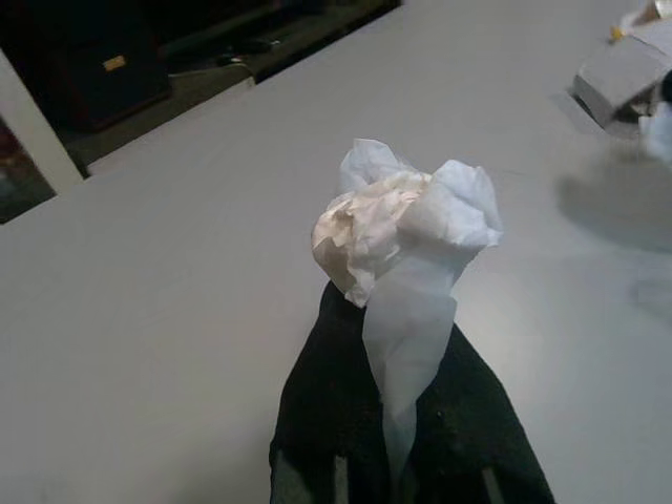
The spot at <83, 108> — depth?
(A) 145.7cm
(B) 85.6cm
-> B
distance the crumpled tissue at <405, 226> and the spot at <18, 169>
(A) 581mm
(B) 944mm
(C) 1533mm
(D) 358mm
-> B
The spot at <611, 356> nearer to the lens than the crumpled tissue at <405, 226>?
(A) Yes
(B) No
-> B
